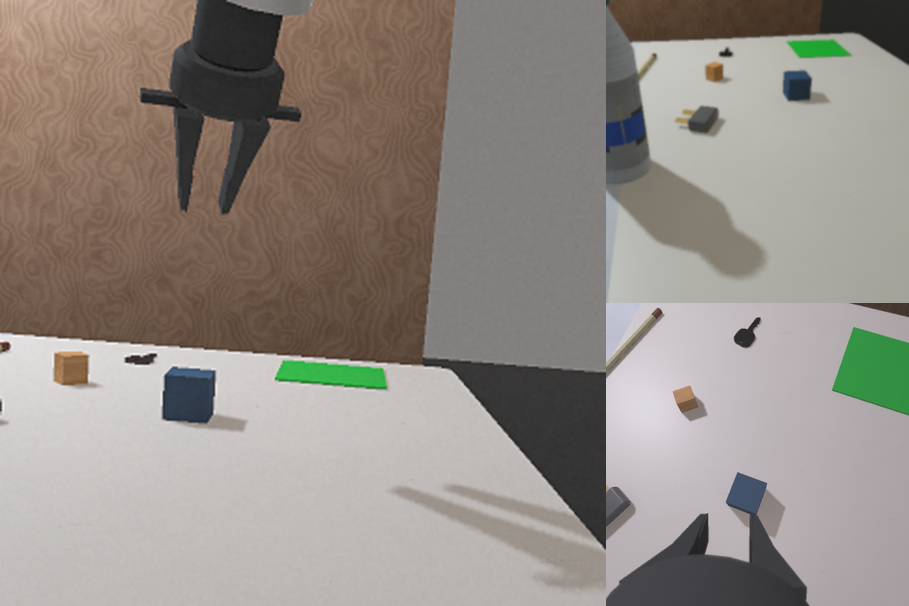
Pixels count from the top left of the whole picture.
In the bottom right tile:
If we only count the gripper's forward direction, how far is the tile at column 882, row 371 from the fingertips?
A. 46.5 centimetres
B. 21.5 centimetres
B
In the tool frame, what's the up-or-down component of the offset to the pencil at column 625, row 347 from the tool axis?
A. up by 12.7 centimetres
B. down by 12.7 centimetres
A
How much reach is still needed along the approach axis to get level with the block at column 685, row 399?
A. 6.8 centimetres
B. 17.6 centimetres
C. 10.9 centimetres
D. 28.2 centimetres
B
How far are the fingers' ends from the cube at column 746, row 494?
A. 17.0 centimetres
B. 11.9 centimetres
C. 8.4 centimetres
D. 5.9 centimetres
B
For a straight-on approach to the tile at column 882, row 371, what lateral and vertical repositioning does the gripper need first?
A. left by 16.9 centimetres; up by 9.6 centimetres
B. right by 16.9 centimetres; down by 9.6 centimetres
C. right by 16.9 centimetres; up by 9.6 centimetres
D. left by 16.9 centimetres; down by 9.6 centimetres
C
